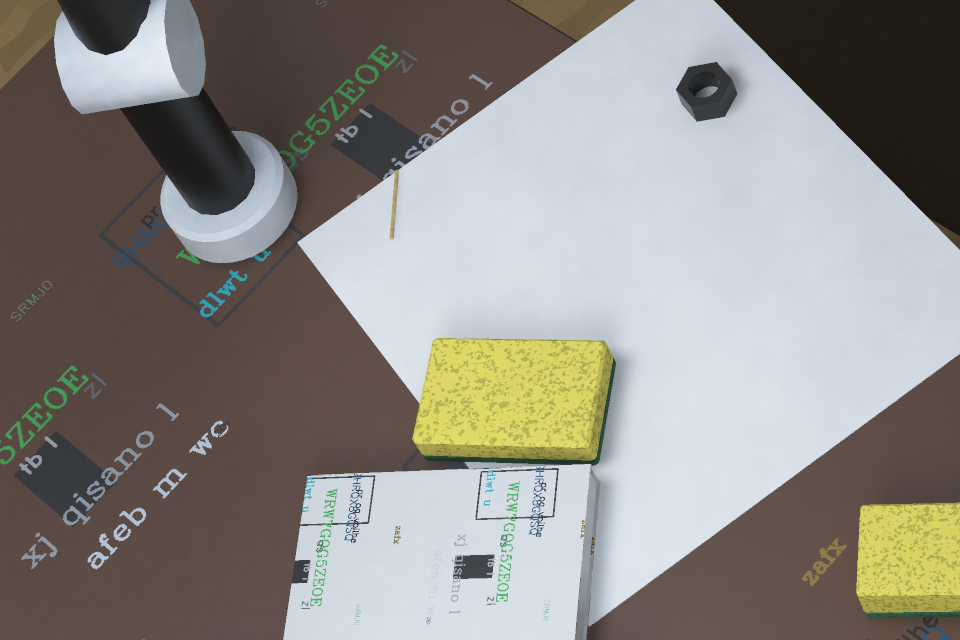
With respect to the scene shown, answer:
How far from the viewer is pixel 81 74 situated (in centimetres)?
158.4

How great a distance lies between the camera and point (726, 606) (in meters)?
1.511

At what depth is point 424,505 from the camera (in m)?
1.573

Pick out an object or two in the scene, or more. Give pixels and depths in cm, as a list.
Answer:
- nut (704, 80): 169.2 cm

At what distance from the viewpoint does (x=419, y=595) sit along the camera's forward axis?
5.065 ft

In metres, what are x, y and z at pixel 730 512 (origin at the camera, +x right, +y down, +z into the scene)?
(0.147, 0.113, 1.540)

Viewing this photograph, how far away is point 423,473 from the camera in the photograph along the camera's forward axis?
1.585 meters

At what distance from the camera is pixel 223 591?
1.613 m

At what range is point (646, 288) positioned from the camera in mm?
1635

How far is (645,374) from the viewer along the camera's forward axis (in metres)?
1.604

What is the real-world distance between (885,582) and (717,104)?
36.4 centimetres

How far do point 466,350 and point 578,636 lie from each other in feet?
0.670

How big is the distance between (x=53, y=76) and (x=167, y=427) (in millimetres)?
321

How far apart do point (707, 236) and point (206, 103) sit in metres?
0.327

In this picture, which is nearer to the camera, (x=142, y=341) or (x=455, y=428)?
(x=455, y=428)

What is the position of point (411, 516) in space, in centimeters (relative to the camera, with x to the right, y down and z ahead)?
(-4.1, 11.8, 157.2)
